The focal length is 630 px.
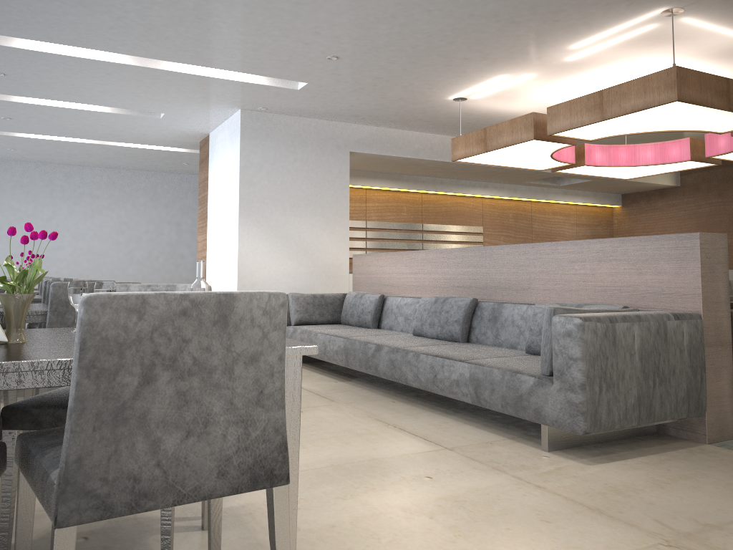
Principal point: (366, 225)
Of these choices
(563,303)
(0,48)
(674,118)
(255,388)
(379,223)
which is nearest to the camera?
(255,388)

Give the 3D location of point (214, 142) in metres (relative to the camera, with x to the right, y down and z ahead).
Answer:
(-1.78, -0.96, 7.41)

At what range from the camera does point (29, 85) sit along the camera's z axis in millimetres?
5727

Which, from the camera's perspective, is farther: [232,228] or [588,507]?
[232,228]

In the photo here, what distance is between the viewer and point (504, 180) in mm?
9200

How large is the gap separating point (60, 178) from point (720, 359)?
30.9 ft

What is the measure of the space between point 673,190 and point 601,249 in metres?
7.10

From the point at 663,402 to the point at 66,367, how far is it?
259 centimetres

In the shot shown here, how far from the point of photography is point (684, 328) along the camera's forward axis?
296cm

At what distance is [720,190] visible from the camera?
9119 millimetres

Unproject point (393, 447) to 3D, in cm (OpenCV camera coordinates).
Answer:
(12, 103, 292)

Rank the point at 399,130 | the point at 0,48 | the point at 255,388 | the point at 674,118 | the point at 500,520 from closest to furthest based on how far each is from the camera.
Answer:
the point at 255,388
the point at 500,520
the point at 674,118
the point at 0,48
the point at 399,130

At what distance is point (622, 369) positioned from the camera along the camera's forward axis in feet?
9.00

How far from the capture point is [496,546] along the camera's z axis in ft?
6.09

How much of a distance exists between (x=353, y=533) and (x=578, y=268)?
91.5 inches

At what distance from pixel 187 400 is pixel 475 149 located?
4.93m

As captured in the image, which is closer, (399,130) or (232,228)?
(232,228)

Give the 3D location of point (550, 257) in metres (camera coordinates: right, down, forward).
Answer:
(1.15, 0.20, 3.96)

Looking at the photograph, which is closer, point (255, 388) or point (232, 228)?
point (255, 388)

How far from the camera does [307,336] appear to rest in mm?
5249

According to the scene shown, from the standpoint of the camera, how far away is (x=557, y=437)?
2.89 meters

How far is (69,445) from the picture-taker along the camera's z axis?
1034 millimetres

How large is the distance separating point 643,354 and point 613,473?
0.55 meters
